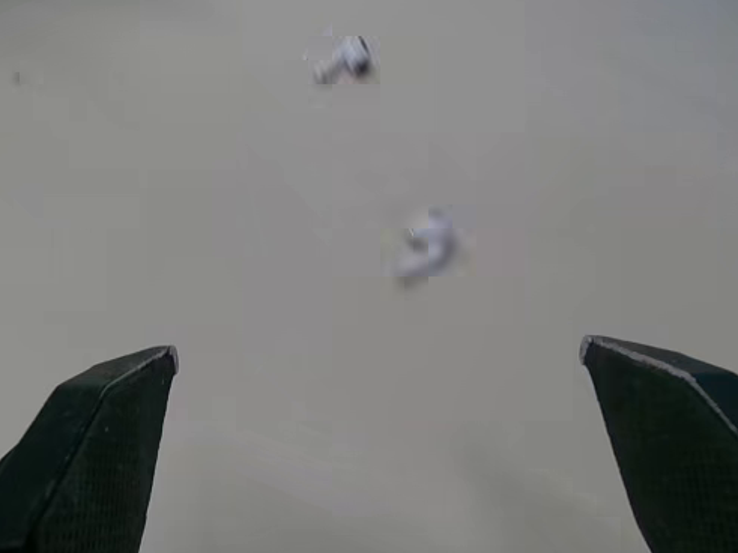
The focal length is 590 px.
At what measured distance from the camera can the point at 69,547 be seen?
2.34 inches

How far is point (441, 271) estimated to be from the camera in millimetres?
217

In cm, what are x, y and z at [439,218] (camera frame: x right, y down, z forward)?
(2.7, -2.2, 23.3)

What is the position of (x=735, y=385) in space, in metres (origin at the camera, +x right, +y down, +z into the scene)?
(0.046, 0.014, 0.075)

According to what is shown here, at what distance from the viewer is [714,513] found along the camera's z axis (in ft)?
0.228

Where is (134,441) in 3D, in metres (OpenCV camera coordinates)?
(-0.033, 0.023, 0.079)

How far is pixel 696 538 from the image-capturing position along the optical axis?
0.072 meters

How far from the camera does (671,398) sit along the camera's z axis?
0.079m

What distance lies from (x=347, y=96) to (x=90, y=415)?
22.7 centimetres

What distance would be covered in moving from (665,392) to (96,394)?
0.246 feet

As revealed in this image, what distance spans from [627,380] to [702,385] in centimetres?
1.7

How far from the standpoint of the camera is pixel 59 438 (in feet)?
0.210

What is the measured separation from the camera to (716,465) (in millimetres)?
70

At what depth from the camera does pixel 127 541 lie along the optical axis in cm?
7.5

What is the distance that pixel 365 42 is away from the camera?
29.9 cm

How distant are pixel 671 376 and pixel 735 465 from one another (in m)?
0.015

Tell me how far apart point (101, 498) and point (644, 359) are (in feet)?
0.251
